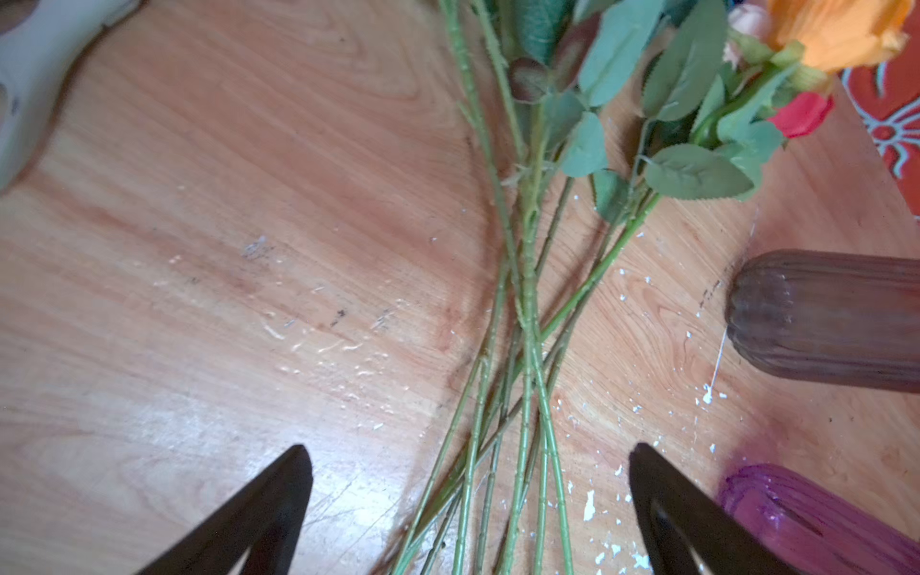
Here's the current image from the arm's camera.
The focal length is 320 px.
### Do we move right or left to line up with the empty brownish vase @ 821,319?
right

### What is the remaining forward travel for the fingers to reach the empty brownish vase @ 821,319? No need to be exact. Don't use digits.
one hundred twenty-seven millimetres

